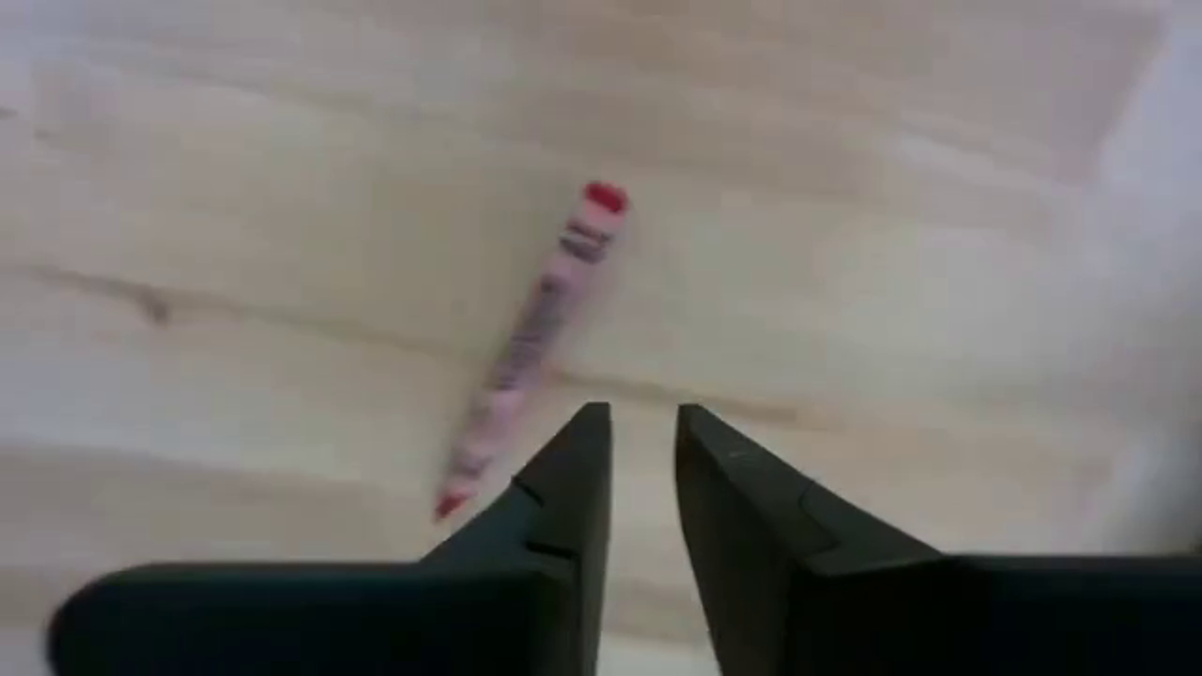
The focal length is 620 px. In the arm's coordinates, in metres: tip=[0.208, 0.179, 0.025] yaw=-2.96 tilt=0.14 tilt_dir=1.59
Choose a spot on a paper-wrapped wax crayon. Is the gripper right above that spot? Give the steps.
Paper-wrapped wax crayon: pixel (530, 348)
Spot straight below the gripper: (648, 348)
Gap right in the image ≈ -0.025 m
Gap up in the image ≈ 0.000 m
Image right, in the arm's axes = (cos(yaw), sin(yaw)) = (cos(-2.96), sin(-2.96)) = (-0.984, -0.181)
Image up, in the arm's axes = (-sin(yaw), cos(yaw)) = (0.181, -0.984)
Move = gap right × image right + gap up × image up = -0.025 × (-0.984, -0.181) + 0.000 × (0.181, -0.984) = (0.025, 0.005) m
Goal = tip + move = (0.208, 0.179) + (0.025, 0.005) = (0.233, 0.184) m
Length of the move = √(0.025² + 0.005²) = 0.025 m
Lined up (within 0.02 m)? 0.025 ≥ 0.02, so no
